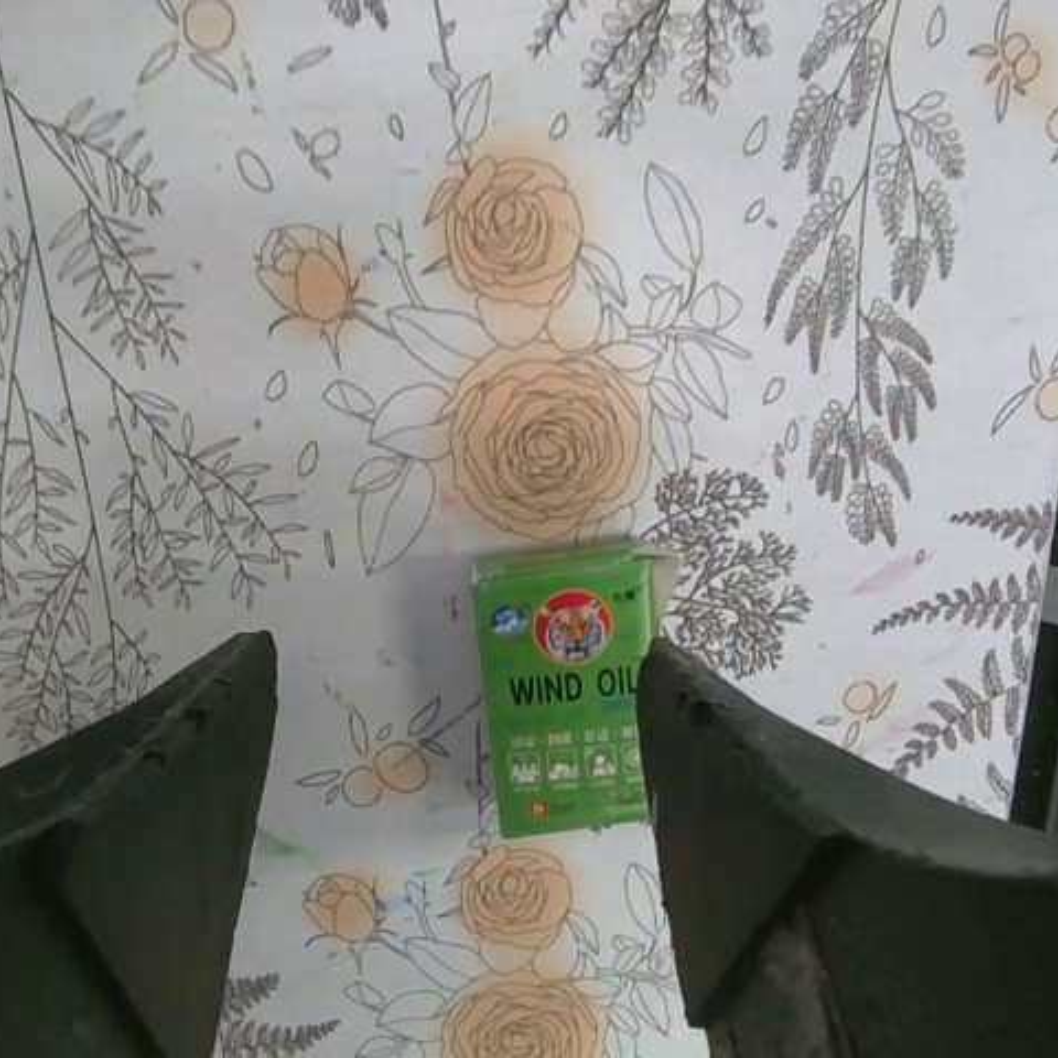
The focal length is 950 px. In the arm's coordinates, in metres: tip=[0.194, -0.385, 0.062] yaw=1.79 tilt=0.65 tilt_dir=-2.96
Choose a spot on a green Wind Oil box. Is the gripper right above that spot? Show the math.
Green Wind Oil box: at (567, 605)
Spot straight below the gripper: (448, 575)
Gap right in the picture ~ 0.023 m
Gap up in the picture ~ -0.002 m
Picture right, in the arm's axes = (cos(yaw), sin(yaw)) = (cos(1.79), sin(1.79)) = (-0.217, 0.976)
Picture up, in the arm's axes = (-sin(yaw), cos(yaw)) = (-0.976, -0.217)
Move = gap right * picture right + gap up * picture up = 0.023 * (-0.217, 0.976) + (-0.002) * (-0.976, -0.217) = (-0.003, 0.023) m
New position = tip + move = (0.194, -0.385) + (-0.003, 0.023) = (0.191, -0.362) m
Length of the move = sqrt((-0.003)**2 + 0.023**2) = 0.023 m
Lined up (within 0.02 m)? 0.023 >= 0.02, so no
